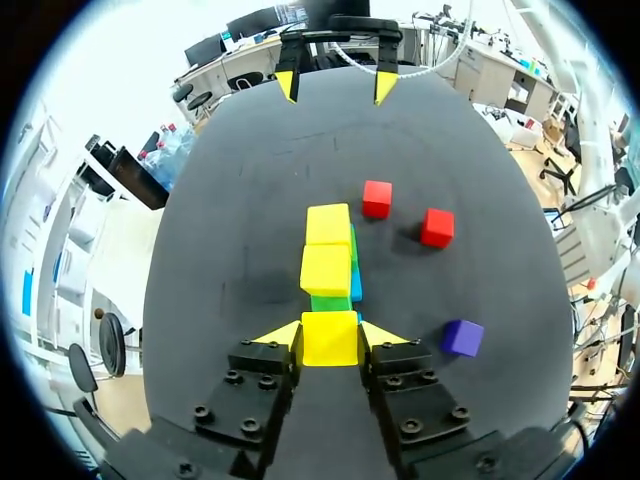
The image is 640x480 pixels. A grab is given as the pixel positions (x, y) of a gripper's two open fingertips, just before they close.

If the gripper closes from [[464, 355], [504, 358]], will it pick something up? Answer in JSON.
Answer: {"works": false, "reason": "finger_hits_object"}

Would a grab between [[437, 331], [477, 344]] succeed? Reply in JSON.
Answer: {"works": true}

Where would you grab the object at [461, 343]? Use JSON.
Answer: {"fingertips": [[433, 336], [480, 341]]}

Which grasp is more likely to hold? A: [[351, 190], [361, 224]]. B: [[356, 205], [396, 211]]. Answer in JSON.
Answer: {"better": "B", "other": "slips"}

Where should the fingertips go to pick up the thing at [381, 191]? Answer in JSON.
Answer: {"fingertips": [[355, 200], [398, 206]]}

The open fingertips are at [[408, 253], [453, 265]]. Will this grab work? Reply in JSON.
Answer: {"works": false, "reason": "misses"}

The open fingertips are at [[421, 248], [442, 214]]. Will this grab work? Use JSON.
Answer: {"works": true}

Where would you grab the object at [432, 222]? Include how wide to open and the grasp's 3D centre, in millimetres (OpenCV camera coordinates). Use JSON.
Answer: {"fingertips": [[412, 227], [455, 237]], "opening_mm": 54, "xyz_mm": [120, -14, 220]}

